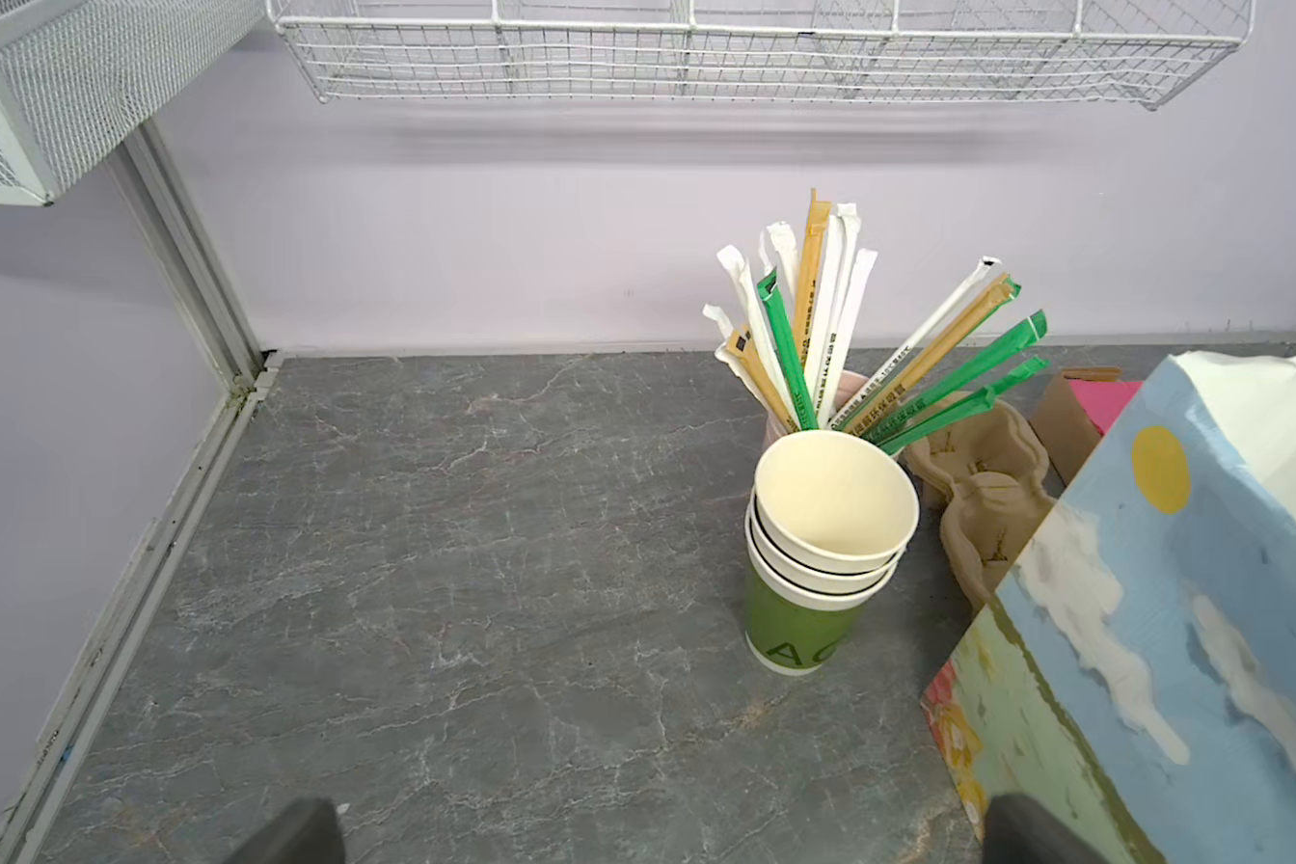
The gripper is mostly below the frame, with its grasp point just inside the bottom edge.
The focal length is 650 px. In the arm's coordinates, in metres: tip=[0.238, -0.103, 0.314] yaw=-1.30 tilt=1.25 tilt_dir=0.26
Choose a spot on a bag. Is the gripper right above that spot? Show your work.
Bag: pixel (1225, 673)
Spot straight below the gripper: below the picture
Offset right in the picture ≈ 0.197 m
Offset up in the picture ≈ 0.076 m
Picture right, in the arm's axes = (cos(yaw), sin(yaw)) = (cos(-1.30), sin(-1.30)) = (0.267, -0.964)
Picture up, in the arm's axes = (-sin(yaw), cos(yaw)) = (0.964, 0.267)
Move = offset right × picture right + offset up × picture up = 0.197 × (0.267, -0.964) + 0.076 × (0.964, 0.267) = (0.126, -0.170) m
New position = tip + move = (0.238, -0.103) + (0.126, -0.170) = (0.364, -0.273) m
Distance to move = √(0.126² + (-0.170)²) = 0.212 m
Lined up (within 0.02 m)? 0.212 ≥ 0.02, so no
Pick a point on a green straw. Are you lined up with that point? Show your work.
Green straw: pixel (768, 283)
Spot straight below the gripper: below the picture
Offset right in the picture ≈ 0.068 m
Offset up in the picture ≈ 0.271 m
Picture right, in the arm's axes = (cos(yaw), sin(yaw)) = (cos(-1.30), sin(-1.30)) = (0.267, -0.964)
Picture up, in the arm's axes = (-sin(yaw), cos(yaw)) = (0.964, 0.267)
Move = offset right × picture right + offset up × picture up = 0.068 × (0.267, -0.964) + 0.271 × (0.964, 0.267) = (0.279, 0.007) m
New position = tip + move = (0.238, -0.103) + (0.279, 0.007) = (0.517, -0.096) m
Distance to move = √(0.279² + 0.007²) = 0.279 m
Lined up (within 0.02 m)? 0.279 ≥ 0.02, so no
